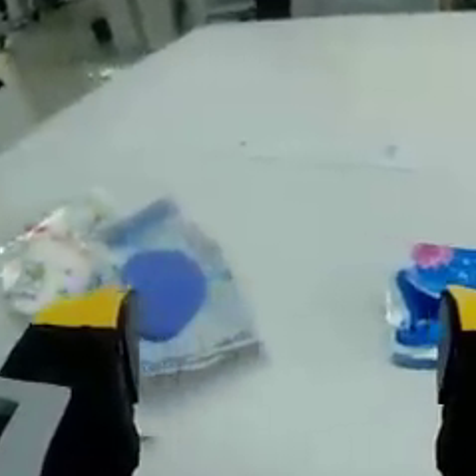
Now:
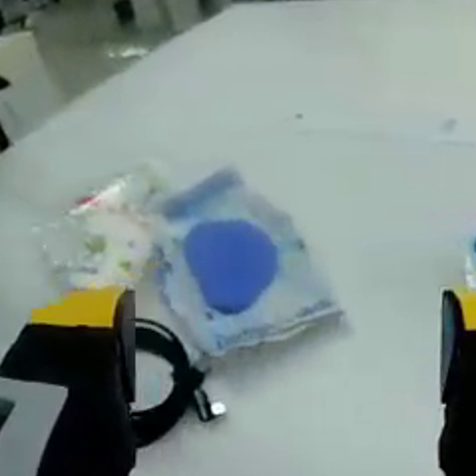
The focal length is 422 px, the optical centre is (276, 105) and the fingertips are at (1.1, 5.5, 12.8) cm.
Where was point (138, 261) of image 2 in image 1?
[75, 289]
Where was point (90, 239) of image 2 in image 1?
[31, 267]
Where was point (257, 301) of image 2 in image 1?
[183, 330]
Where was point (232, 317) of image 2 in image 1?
[159, 345]
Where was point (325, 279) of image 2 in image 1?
[249, 310]
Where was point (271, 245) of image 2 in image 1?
[201, 275]
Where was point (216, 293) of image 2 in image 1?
[145, 321]
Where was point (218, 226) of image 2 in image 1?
[154, 255]
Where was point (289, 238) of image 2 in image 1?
[219, 268]
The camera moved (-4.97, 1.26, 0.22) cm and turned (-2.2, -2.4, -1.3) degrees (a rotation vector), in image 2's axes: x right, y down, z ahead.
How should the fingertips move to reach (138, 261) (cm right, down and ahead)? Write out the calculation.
Match in image 1: (75, 289)
Lens distortion: too large to triangulate
Depth ~ 33.3 cm
Right of the camera ~ -11.9 cm
Down from the camera ~ 13.5 cm
Offset = (right, down, depth) - fingertips = (-11.9, 13.5, 33.3) - (1.1, 5.5, 12.8) = (-13.0, 8.0, 20.5) cm
Would closing now pinch that exact spot? no
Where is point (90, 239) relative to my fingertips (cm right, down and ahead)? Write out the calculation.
Match in image 1: (31, 267)
Lens distortion: too large to triangulate
Depth ~ 32.1 cm
Right of the camera ~ -15.8 cm
Down from the camera ~ 11.5 cm
Offset = (right, down, depth) - fingertips = (-15.8, 11.5, 32.1) - (1.1, 5.5, 12.8) = (-16.9, 6.0, 19.3) cm
Would closing now pinch that exact spot? no
